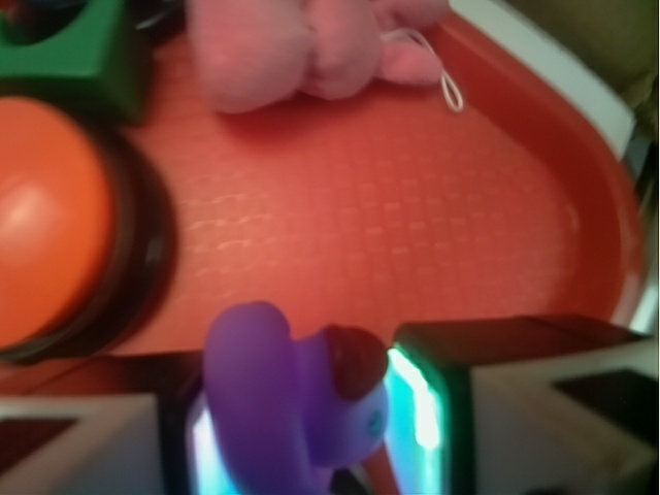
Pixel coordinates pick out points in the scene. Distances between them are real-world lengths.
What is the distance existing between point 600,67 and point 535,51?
3.8cm

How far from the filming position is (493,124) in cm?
13.2

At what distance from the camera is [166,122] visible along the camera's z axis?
0.405 ft

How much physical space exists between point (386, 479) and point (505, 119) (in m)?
0.139

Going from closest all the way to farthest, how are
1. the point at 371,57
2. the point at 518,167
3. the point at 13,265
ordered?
the point at 13,265, the point at 371,57, the point at 518,167

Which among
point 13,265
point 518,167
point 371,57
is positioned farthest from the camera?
point 518,167

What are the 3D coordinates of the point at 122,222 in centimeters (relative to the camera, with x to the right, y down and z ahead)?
(-5.3, -0.8, 9.2)

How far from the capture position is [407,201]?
12.6 cm

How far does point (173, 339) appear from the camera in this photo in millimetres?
114

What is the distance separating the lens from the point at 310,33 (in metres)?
0.095

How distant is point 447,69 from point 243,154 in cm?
8.5

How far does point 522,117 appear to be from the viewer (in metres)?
0.125

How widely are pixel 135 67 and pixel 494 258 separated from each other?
0.146m

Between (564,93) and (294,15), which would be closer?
(294,15)

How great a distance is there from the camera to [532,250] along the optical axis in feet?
0.419

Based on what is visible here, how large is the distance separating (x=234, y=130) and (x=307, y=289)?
0.064 m

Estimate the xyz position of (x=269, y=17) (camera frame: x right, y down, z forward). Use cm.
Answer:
(-1.2, -6.2, 8.7)

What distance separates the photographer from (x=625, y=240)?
115 mm

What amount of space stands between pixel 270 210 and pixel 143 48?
0.243 ft

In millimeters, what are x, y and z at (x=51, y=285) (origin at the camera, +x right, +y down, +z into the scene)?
(-66, 8, 81)

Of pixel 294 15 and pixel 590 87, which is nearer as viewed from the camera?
pixel 294 15

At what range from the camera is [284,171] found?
0.408 feet

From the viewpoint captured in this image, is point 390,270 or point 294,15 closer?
point 294,15
